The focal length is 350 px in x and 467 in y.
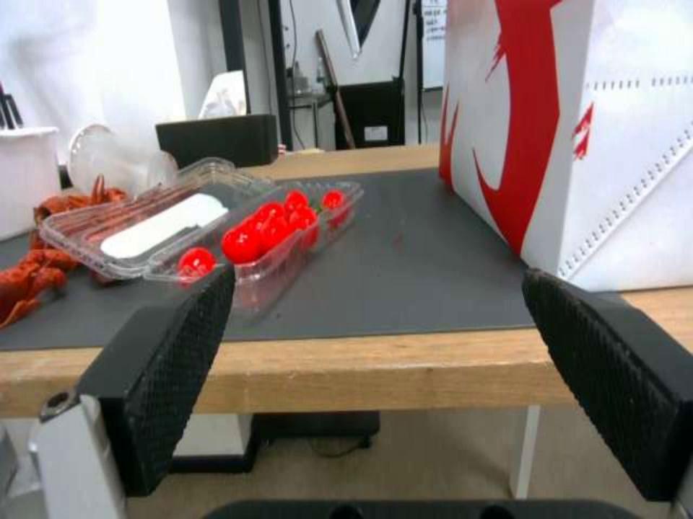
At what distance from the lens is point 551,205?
0.221 m

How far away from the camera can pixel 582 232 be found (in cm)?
21.2

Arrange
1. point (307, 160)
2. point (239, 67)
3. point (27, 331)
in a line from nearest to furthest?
point (27, 331)
point (307, 160)
point (239, 67)

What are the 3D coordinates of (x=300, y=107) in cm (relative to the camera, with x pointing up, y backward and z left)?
(57.9, -177.0, 23.9)

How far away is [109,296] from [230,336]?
5.30 inches

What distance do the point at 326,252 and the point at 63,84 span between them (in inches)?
33.76

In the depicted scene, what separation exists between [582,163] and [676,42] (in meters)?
0.061

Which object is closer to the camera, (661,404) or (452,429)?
(661,404)

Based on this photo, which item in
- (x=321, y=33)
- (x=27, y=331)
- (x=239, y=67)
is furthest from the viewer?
(x=321, y=33)

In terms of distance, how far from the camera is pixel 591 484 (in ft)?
3.249

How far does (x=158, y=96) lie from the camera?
766 millimetres

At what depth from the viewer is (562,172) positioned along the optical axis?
209mm

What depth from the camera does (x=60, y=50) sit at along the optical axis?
0.786 metres

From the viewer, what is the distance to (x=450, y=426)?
1202mm

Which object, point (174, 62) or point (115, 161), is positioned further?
point (174, 62)

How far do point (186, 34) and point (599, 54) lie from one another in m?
0.886

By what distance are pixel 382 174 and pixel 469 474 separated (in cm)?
83.4

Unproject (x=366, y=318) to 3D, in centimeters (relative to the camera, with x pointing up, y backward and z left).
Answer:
(-2.8, -22.6, -1.2)

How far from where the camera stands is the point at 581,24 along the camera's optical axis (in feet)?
0.606

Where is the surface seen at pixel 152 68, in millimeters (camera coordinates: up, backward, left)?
(308, -749, 421)

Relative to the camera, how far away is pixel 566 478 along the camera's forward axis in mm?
1012

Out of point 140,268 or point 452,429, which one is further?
point 452,429

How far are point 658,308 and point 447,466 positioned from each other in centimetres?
99.7
